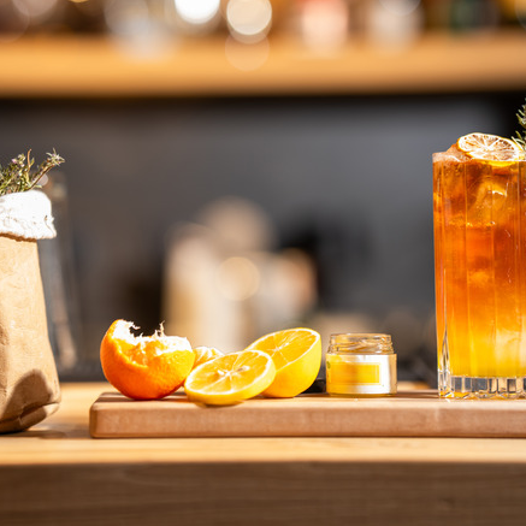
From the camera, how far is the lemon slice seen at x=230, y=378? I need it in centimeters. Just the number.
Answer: 87.1
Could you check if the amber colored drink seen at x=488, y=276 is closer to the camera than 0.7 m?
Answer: Nope.
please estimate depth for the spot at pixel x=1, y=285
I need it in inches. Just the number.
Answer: 34.2
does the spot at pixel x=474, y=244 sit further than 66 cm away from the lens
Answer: Yep.
